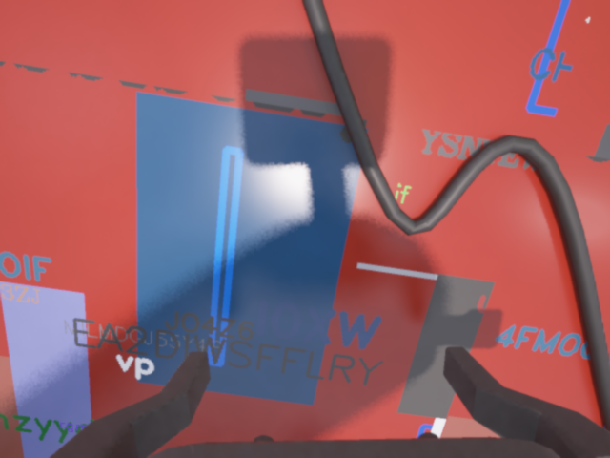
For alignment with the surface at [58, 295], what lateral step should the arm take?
left: 11.8cm
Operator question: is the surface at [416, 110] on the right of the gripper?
yes
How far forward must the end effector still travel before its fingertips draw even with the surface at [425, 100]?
1.3cm
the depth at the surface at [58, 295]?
13.1cm
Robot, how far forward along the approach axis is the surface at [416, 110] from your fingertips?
1.4cm
